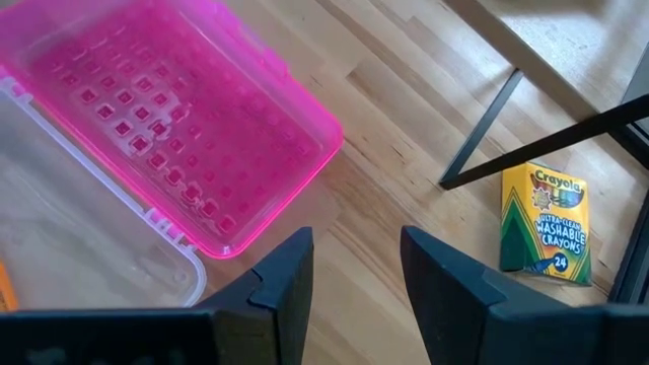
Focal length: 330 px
Is the crayon box small enough across to fit a 0.03 m opening? Return a boolean.
=> false
what depth is the crayon box at
Answer in meters.
=> 0.286 m
